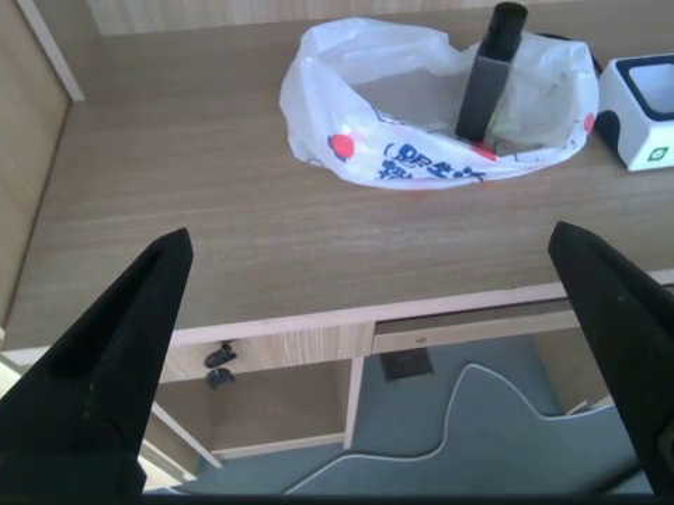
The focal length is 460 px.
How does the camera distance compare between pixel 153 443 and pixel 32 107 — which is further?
pixel 153 443

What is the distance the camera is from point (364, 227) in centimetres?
44.1

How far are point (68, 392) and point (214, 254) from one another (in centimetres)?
35.0

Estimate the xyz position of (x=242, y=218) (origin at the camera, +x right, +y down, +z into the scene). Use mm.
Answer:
(-91, -32, 445)

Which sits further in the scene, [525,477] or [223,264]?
[525,477]

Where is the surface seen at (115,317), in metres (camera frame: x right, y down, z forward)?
(-0.047, 0.014, 0.097)

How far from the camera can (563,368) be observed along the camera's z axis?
3.269ft

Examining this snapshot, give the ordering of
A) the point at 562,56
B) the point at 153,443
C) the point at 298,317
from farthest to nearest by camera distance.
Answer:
the point at 153,443, the point at 562,56, the point at 298,317

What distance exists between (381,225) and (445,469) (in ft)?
2.43

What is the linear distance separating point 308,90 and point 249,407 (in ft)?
2.20

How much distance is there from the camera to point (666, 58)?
50.2 cm

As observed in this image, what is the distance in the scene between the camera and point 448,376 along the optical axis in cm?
108.6

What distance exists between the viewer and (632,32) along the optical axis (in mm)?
661

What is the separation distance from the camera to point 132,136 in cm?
50.7

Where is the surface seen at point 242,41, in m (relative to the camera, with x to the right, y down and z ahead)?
(-0.127, -0.285, 0.621)

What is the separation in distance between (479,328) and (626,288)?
1.454ft

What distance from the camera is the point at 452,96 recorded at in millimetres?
540

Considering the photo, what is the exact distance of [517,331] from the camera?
544 mm

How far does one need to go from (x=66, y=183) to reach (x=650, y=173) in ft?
2.02

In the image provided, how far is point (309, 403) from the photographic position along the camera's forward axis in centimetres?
90.7

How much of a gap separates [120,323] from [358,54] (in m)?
0.49

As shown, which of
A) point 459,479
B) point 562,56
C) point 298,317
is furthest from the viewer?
point 459,479

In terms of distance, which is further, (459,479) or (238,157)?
(459,479)
